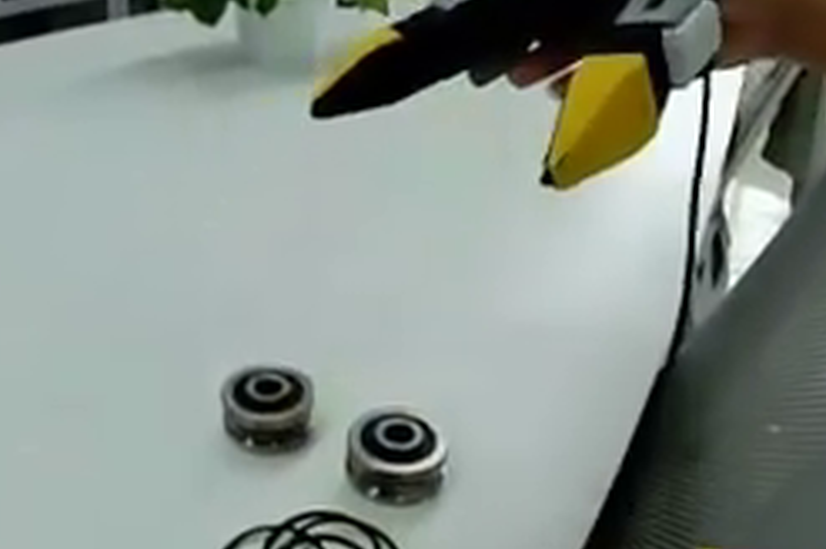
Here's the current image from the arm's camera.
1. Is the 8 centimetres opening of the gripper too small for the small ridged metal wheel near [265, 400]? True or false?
False
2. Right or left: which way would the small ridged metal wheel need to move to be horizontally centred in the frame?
Right
